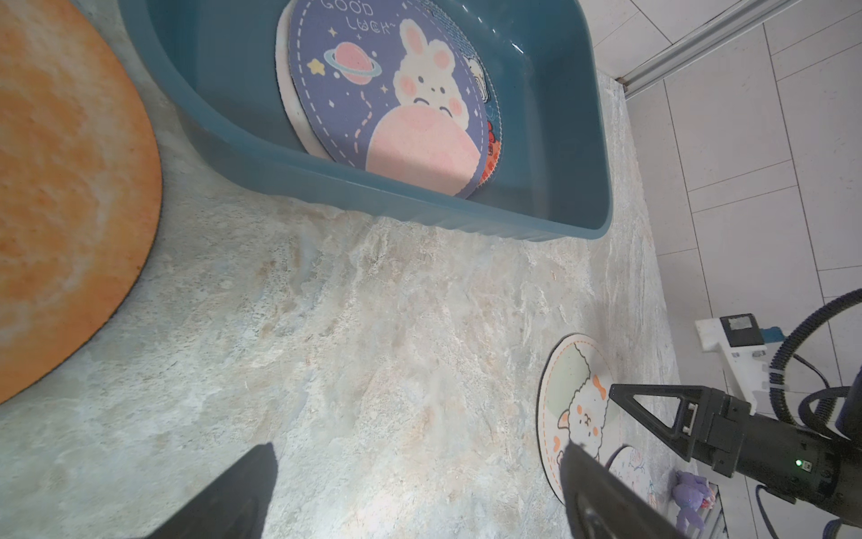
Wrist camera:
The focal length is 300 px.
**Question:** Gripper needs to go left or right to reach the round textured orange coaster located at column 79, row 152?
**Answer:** left

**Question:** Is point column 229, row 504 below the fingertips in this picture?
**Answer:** yes

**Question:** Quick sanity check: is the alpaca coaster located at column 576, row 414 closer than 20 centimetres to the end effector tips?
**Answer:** no

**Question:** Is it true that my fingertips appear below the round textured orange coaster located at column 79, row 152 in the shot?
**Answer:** yes

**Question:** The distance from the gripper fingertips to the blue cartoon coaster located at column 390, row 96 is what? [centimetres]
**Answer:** about 22.2 centimetres

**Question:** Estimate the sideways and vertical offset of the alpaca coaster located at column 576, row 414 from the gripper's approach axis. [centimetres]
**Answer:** right by 16.8 centimetres / down by 18.5 centimetres

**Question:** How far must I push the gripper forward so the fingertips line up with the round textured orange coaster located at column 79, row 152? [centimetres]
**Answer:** about 8.1 centimetres

